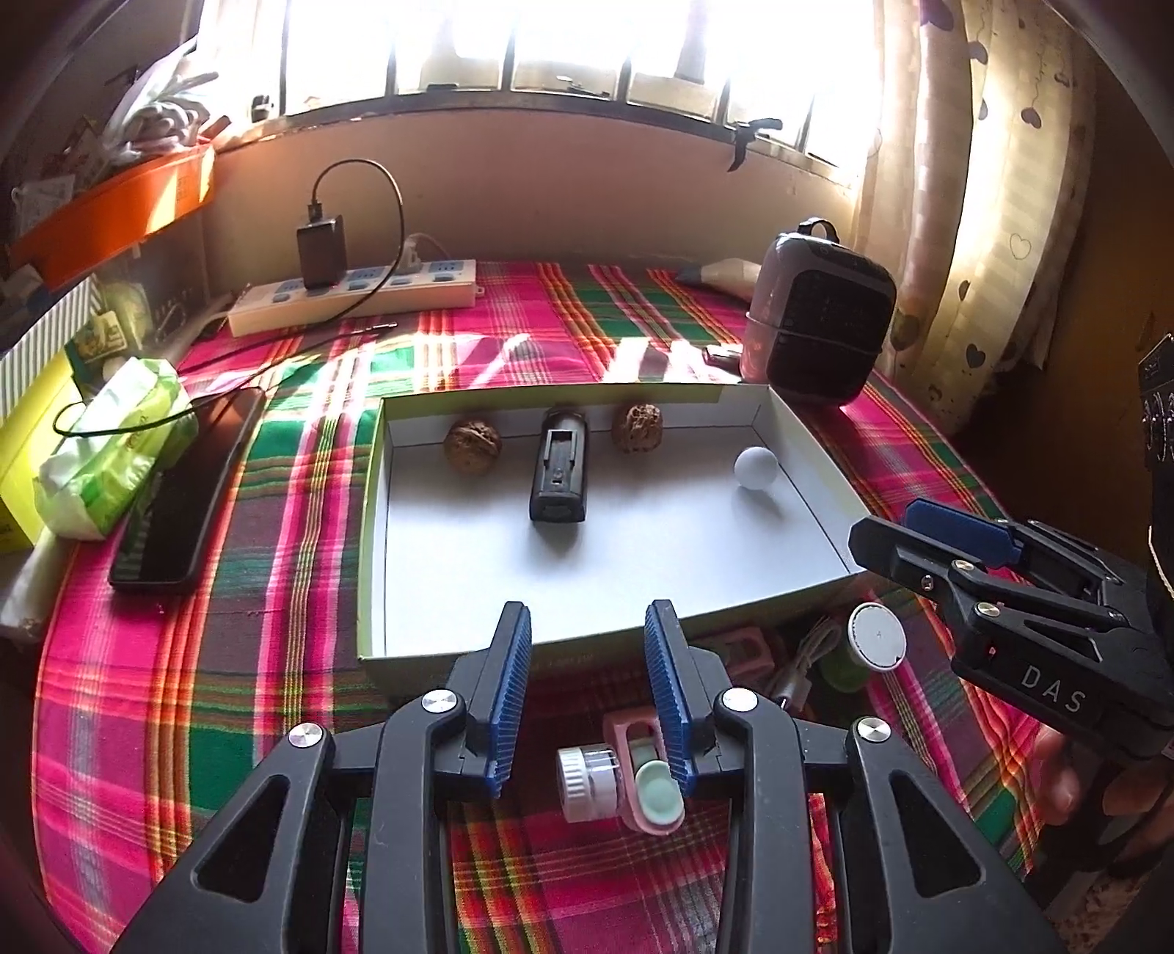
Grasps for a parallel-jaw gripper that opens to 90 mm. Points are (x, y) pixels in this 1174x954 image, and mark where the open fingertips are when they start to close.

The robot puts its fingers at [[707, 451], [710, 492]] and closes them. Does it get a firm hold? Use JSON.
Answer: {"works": false, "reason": "misses"}

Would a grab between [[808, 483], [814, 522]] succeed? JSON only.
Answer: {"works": false, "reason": "misses"}

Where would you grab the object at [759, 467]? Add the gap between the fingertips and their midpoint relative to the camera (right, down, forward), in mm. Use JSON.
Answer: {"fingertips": [[736, 448], [756, 515]], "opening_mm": 57, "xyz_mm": [93, -11, 254]}

